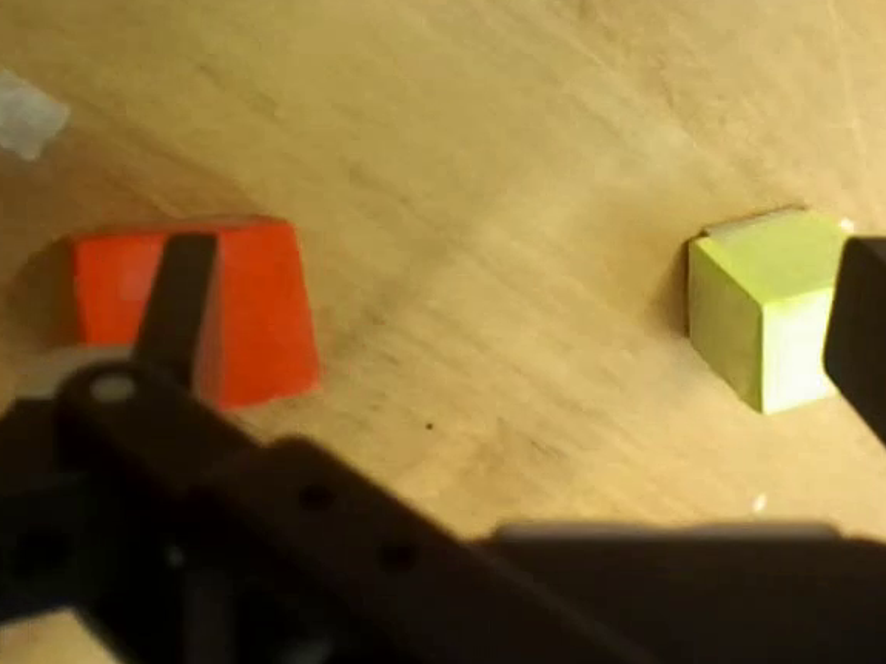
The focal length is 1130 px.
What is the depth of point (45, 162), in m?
0.22
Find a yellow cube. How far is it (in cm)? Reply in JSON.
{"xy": [754, 305], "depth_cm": 23.8}
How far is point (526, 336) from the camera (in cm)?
25.8
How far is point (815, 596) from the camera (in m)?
0.09
